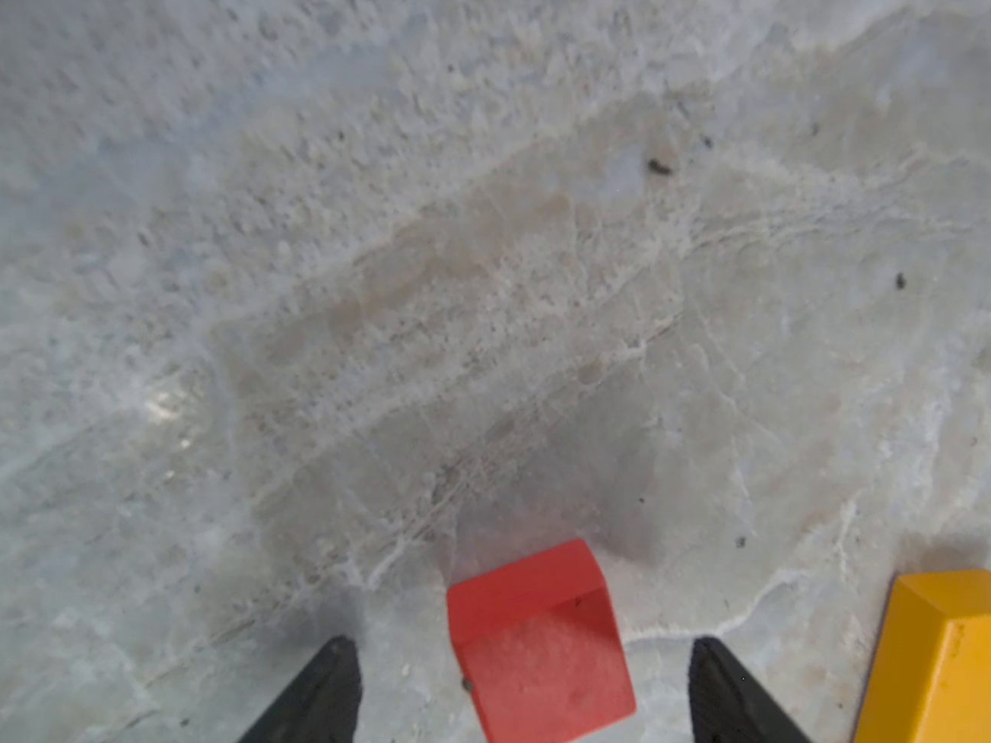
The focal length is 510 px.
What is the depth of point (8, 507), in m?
0.084
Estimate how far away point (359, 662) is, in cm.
10.3
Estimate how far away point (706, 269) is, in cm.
9.7
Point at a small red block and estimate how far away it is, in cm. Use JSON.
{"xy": [541, 685], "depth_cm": 9.5}
